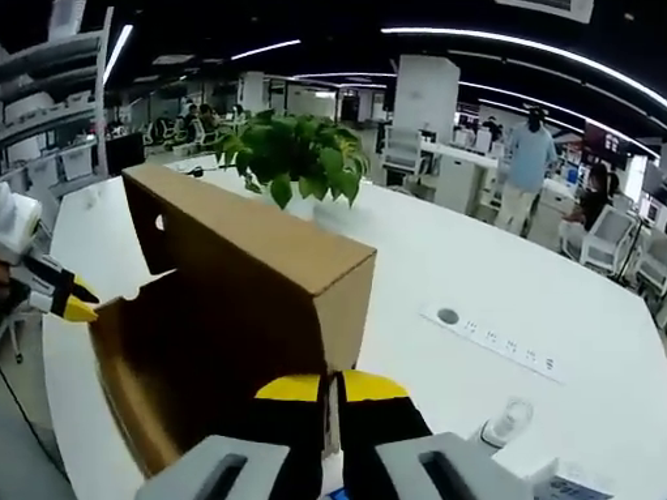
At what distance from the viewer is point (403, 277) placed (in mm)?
536

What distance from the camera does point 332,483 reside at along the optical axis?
0.652 ft

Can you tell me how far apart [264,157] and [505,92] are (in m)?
6.201

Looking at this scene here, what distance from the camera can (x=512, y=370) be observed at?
32.8 cm

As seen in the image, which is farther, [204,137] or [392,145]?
[204,137]

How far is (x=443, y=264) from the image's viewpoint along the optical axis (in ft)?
1.942

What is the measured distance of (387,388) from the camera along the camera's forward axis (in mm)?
91

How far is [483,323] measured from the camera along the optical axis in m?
0.422

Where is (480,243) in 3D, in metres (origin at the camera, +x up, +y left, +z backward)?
(0.019, -0.426, -0.715)

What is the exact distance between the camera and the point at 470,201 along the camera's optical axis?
284.0cm

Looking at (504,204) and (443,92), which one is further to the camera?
(443,92)

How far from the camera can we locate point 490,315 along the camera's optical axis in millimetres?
442

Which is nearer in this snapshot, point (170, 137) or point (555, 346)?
point (555, 346)

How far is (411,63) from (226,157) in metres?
5.542

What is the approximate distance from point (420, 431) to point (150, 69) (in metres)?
6.922

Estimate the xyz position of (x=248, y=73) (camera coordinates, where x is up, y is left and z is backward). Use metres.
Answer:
(4.111, 1.969, -5.247)

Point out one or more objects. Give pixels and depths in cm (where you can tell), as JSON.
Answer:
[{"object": "small white carton", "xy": [561, 486]}, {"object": "power strip inset", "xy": [492, 336], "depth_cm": 39.4}]

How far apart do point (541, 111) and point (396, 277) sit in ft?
7.960
